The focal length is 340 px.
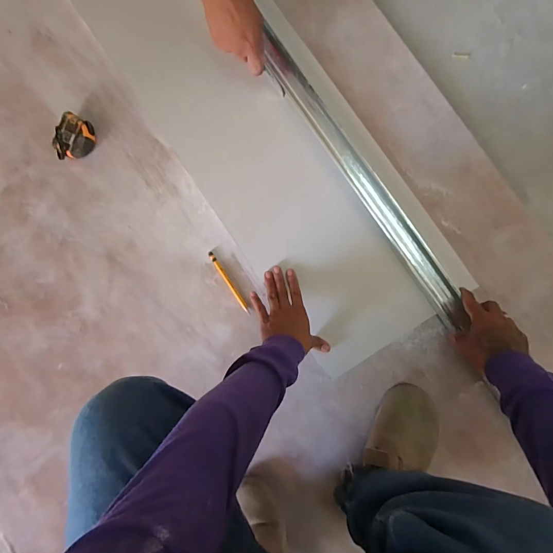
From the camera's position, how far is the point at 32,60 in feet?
2.302

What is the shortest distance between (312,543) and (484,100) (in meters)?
0.896

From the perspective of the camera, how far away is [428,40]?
63.9 cm

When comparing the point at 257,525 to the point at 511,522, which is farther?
the point at 257,525

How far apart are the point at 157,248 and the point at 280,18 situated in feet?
1.632

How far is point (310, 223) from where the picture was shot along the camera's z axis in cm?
64.2

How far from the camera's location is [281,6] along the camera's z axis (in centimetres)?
64.9

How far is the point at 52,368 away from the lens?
0.698m

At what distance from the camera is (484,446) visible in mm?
619

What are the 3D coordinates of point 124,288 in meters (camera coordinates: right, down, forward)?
(-0.306, 0.024, 0.687)

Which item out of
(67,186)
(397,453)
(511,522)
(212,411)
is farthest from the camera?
(67,186)

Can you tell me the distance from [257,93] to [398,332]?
51.6 centimetres

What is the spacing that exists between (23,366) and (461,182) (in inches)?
36.59

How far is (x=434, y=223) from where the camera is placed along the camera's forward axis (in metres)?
0.612

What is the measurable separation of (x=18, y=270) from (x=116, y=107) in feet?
1.265

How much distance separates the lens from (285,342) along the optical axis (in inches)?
20.19

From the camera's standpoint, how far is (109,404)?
0.381 meters

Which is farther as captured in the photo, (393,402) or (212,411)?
(393,402)

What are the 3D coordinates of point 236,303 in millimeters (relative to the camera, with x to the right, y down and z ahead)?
(-78, 51, 662)

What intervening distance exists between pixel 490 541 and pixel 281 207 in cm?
53.4

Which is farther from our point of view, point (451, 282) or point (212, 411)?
point (451, 282)

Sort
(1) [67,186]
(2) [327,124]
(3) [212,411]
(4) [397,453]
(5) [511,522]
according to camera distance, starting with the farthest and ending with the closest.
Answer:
(1) [67,186], (2) [327,124], (4) [397,453], (3) [212,411], (5) [511,522]

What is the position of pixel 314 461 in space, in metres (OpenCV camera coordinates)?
(0.074, 0.354, 0.655)
